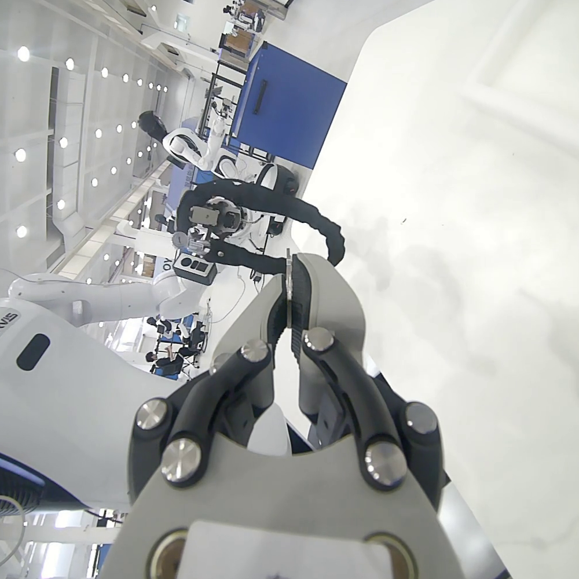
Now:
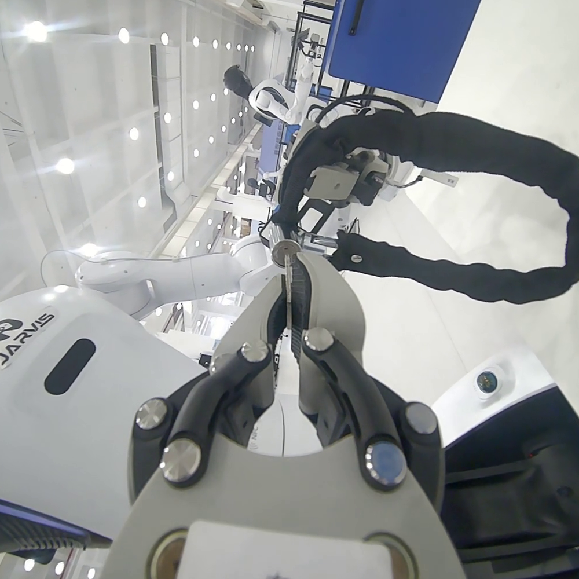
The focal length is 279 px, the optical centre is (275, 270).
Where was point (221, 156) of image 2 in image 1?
[124, 188]
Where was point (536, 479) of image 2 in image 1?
hidden
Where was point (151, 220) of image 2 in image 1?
[31, 253]
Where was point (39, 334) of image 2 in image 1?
[10, 326]
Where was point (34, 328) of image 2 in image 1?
[4, 322]
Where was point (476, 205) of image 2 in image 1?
[319, 246]
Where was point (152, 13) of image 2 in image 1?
[58, 38]
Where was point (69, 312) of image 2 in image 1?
[28, 313]
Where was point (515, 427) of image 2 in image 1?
hidden
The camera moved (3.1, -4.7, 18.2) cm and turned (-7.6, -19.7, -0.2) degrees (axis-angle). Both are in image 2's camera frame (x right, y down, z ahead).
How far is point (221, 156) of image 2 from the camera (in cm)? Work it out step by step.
Match in image 1: (124, 188)
Lens distortion: small
Corrected for the turn = (124, 188) rotated by (7.6, 19.7, 0.2) degrees = (229, 157)
Parallax in x = 229 - 221 = 8 px, too small to triangulate
Depth by eye: about 666.3 cm
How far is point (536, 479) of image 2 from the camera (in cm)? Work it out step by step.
Match in image 1: hidden, so can't triangulate
Depth by eye: about 50.6 cm
